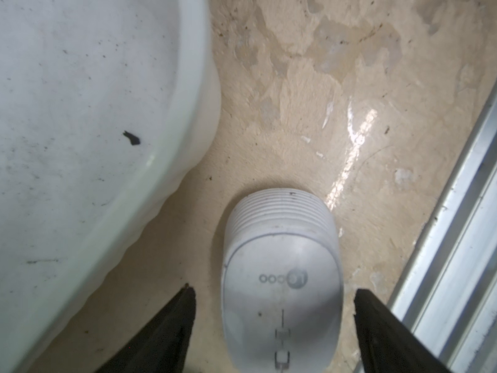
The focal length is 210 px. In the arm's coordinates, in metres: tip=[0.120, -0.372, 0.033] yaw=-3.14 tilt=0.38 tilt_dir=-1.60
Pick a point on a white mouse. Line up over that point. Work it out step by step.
White mouse: at (281, 283)
Spot straight below the gripper: (278, 299)
Error right in the image ≈ 0.001 m
Error up in the image ≈ 0.014 m
Image right, in the arm's axes = (cos(yaw), sin(yaw)) = (cos(-3.14), sin(-3.14)) = (-1.000, -0.002)
Image up, in the arm's axes = (-sin(yaw), cos(yaw)) = (0.002, -1.000)
Move = error right × image right + error up × image up = 0.001 × (-1.000, -0.002) + 0.014 × (0.002, -1.000) = (-0.001, -0.014) m
New position = tip + move = (0.120, -0.372) + (-0.001, -0.014) = (0.119, -0.386) m
Length of the move = √((-0.001)² + (-0.014)²) = 0.014 m
Lined up already (within 0.02 m)? 0.014 < 0.02, so yes
